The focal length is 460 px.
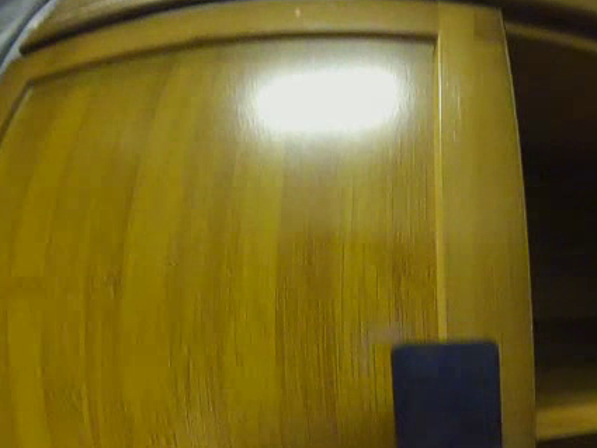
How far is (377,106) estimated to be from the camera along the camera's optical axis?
0.562 ft

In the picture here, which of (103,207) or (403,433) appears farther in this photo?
(103,207)

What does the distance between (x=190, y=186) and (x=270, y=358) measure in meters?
0.077

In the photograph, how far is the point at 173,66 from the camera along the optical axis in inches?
7.32

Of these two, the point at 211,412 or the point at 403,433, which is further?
the point at 211,412

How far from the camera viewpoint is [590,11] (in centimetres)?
18.3

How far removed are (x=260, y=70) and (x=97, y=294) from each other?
114 mm

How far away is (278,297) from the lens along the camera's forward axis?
151mm

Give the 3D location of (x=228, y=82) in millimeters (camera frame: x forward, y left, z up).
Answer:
(180, 33, 67)

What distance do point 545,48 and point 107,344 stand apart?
24.8cm

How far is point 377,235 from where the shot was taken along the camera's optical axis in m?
0.155

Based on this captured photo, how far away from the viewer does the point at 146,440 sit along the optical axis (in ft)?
0.457

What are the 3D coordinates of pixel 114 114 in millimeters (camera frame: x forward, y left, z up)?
(181, 83, 58)

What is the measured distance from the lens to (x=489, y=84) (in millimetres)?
172

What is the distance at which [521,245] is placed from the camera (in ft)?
0.489

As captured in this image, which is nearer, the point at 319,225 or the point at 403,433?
the point at 403,433

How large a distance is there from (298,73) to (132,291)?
0.366 feet

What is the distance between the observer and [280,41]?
0.185m

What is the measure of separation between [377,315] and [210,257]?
2.47 inches

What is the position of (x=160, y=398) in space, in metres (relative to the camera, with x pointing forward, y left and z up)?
(0.143, 0.052, -0.063)

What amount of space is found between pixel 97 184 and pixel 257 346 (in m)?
0.099
